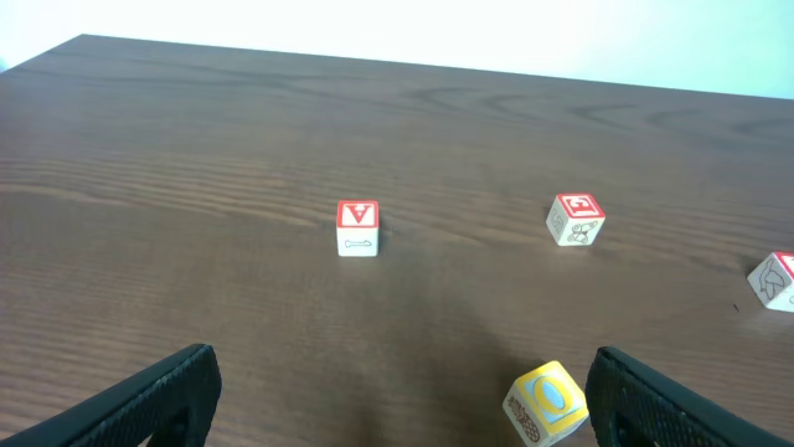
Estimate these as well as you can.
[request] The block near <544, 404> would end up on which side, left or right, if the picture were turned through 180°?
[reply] left
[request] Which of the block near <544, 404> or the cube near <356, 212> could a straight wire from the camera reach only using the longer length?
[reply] the cube
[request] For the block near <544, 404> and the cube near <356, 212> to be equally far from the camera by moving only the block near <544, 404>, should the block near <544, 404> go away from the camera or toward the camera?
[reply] away from the camera
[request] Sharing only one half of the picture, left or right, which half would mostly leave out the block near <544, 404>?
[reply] left
